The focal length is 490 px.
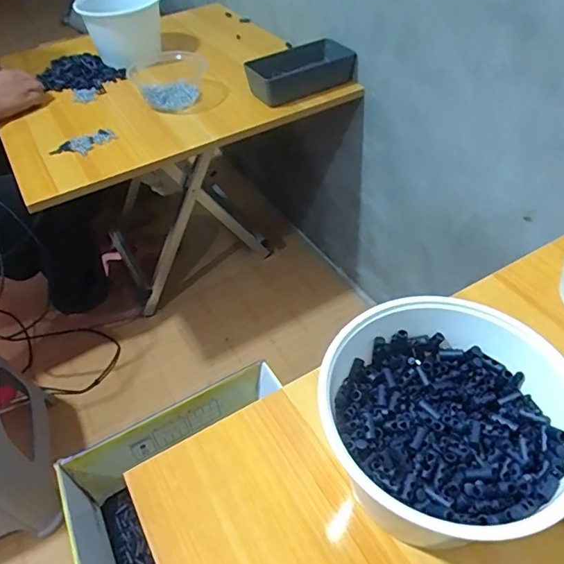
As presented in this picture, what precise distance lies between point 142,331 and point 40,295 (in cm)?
24.3

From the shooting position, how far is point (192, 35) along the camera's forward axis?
107.6 cm

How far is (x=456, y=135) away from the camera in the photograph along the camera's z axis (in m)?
0.757

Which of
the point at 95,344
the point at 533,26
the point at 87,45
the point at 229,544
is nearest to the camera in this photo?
the point at 229,544

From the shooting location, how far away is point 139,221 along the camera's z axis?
1421mm

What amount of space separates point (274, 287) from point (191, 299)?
0.702 ft

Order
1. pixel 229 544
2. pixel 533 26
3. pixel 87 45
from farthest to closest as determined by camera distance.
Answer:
pixel 87 45
pixel 533 26
pixel 229 544

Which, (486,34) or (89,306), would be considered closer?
(486,34)

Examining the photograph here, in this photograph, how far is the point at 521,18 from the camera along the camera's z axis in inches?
22.84

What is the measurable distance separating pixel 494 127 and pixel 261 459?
0.551 m

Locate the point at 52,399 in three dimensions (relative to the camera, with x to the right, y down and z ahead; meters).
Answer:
(-0.496, 0.253, 1.042)

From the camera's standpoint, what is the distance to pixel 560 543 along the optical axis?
368 millimetres

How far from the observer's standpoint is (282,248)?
134.3 cm

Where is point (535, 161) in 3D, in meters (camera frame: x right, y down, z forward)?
(0.331, -0.157, 0.652)

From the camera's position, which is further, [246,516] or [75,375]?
[75,375]

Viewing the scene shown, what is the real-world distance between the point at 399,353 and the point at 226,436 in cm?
16.6

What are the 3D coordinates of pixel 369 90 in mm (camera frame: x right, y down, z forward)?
(153, -336, 862)

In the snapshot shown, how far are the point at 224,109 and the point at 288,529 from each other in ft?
2.328

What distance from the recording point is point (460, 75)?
697 millimetres

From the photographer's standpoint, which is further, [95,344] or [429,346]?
[95,344]

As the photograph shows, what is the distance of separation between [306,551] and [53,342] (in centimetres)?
96.2

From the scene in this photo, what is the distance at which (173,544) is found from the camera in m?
0.376

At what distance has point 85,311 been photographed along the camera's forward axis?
43.37 inches
